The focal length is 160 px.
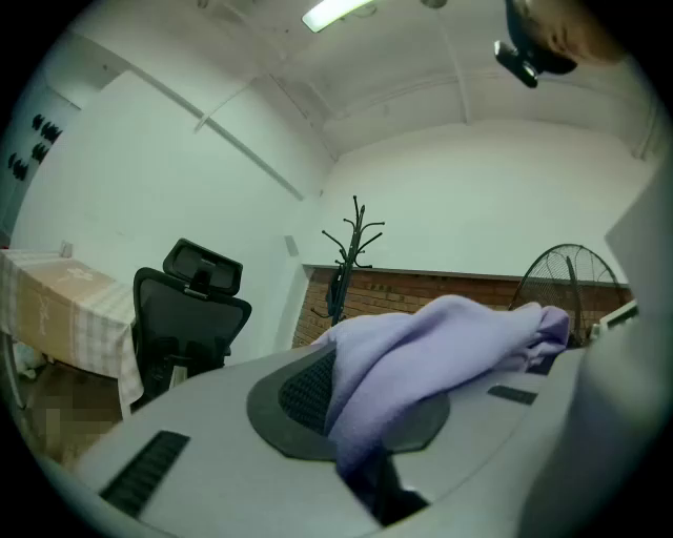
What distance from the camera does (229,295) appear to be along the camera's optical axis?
60.3 centimetres

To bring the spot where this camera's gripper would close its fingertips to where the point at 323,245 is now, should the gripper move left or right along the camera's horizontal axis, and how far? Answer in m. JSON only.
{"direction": "left", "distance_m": 0.150}

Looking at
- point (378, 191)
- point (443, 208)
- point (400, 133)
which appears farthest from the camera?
point (400, 133)

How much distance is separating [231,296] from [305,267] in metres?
1.022

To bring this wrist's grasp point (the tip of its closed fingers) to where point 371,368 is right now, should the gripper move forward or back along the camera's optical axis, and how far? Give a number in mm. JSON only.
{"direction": "back", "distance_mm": 23}

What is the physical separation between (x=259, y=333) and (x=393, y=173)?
6.427ft

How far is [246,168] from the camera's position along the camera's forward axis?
1150mm

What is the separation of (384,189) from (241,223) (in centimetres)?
127.1

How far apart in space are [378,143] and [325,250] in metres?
1.503

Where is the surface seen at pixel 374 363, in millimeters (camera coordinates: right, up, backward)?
(23, -59, -88)

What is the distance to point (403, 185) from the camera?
3.914 ft

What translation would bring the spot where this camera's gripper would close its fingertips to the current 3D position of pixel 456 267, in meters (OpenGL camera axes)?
(0.667, 0.055, -0.673)

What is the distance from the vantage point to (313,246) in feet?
5.093

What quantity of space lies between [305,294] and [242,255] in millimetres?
712

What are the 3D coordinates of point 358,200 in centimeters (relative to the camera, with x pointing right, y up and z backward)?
(18.7, 64.5, -143.5)

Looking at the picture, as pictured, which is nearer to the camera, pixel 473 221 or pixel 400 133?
pixel 473 221

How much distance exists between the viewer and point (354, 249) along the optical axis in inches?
34.27

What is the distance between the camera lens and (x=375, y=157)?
5.048ft

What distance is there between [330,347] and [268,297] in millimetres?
1501

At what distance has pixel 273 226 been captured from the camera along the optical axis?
4.725 ft

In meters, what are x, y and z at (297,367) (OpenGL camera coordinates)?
(-0.023, -0.056, -0.078)

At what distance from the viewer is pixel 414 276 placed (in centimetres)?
103.4

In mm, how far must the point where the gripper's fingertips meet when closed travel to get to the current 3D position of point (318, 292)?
1424

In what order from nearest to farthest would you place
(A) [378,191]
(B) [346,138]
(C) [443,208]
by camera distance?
(C) [443,208] < (A) [378,191] < (B) [346,138]

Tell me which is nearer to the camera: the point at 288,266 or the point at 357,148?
the point at 288,266

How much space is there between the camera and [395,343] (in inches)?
3.50

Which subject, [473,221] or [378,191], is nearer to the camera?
[473,221]
